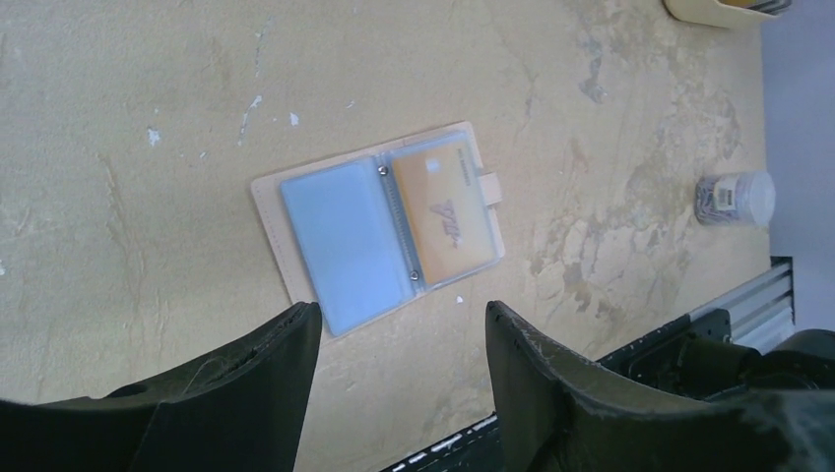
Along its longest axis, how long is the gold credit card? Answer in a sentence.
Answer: From one end to the other, the gold credit card is roughly 0.086 meters.
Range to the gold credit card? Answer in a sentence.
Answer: The gold credit card has a depth from the camera of 0.274 meters.
